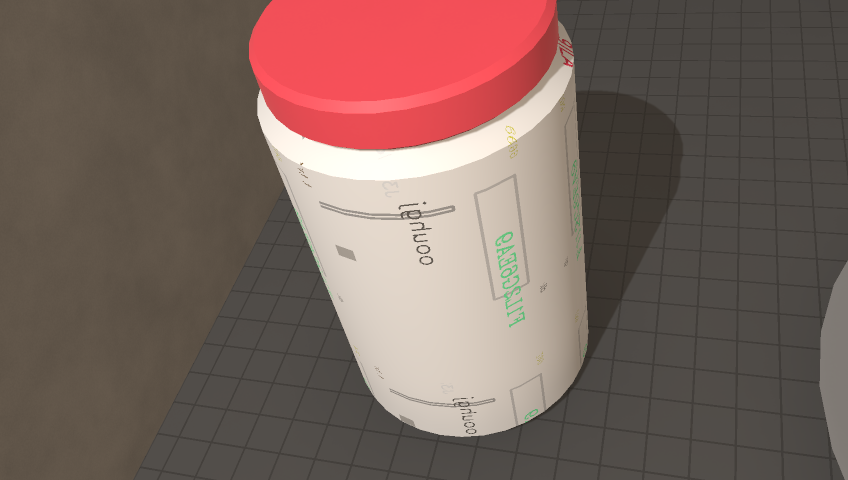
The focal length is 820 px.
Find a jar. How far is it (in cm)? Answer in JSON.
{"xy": [436, 195], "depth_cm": 20.5}
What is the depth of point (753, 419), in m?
0.282
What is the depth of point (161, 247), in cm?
47.9
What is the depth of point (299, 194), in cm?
22.5
